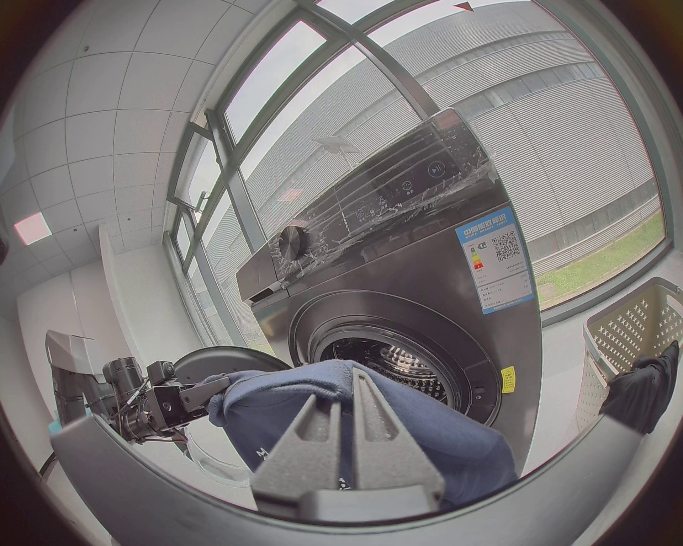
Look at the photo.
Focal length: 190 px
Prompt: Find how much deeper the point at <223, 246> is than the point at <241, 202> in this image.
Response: It's 0.55 m deeper.

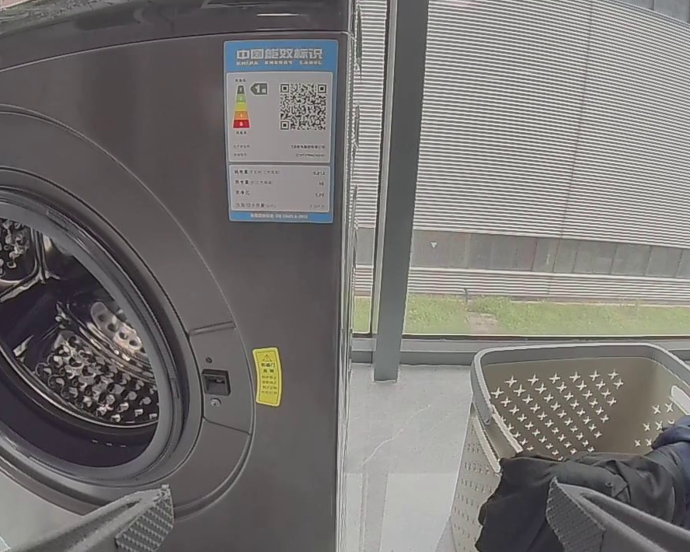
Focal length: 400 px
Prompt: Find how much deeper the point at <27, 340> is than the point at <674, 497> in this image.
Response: It's 0.17 m deeper.

